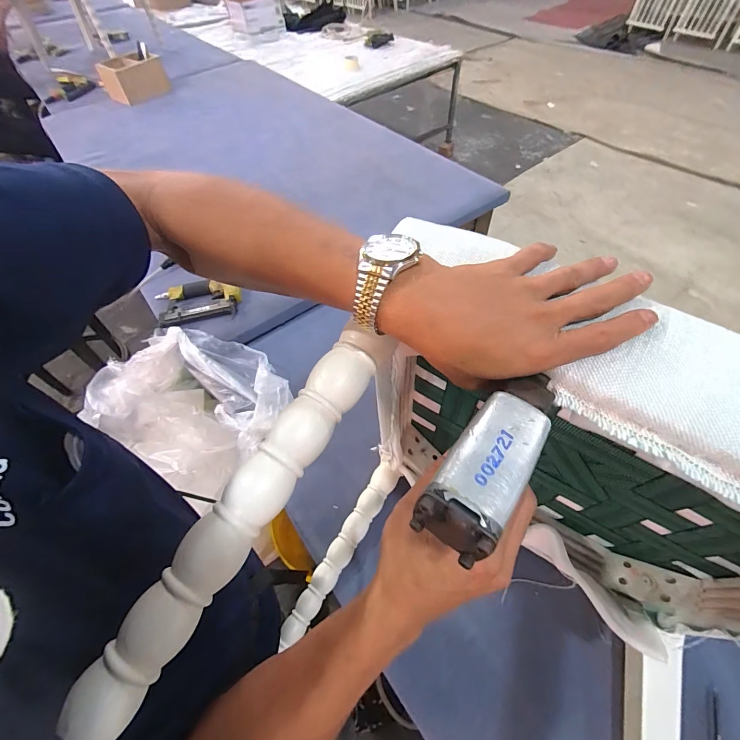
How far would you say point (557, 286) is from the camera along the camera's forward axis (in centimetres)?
25.6

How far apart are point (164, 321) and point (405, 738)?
1.32 meters

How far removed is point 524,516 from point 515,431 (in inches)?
2.77

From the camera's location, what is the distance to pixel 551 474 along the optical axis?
49.1 centimetres

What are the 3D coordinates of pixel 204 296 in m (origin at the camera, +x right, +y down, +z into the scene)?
(-0.408, -0.182, 0.921)

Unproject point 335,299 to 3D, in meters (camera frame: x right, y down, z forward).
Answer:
(-0.023, -0.047, 0.247)

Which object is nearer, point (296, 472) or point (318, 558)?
point (296, 472)

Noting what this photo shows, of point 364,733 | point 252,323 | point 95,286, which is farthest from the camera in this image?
point 364,733

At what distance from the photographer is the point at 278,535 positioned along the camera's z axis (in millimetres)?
1146

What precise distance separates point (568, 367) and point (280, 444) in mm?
198

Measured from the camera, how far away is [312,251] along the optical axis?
0.24 metres

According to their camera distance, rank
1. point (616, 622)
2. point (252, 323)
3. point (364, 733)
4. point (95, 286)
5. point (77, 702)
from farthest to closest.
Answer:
point (364, 733) → point (252, 323) → point (616, 622) → point (95, 286) → point (77, 702)

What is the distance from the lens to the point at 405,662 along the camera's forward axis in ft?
1.86

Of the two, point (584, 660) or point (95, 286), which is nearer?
point (95, 286)

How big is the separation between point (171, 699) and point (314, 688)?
13.0 cm

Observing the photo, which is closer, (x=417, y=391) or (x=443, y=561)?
(x=443, y=561)

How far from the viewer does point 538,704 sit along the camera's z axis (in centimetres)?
49.9

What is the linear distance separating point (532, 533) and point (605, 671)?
18.6 centimetres

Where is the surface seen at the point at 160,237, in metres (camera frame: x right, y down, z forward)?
(-0.157, -0.099, 0.279)

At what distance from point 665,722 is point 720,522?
29.9 cm

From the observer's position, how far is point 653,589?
1.627 feet

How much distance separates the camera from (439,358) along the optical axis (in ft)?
0.79

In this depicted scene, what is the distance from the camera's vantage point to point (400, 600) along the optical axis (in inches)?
9.56
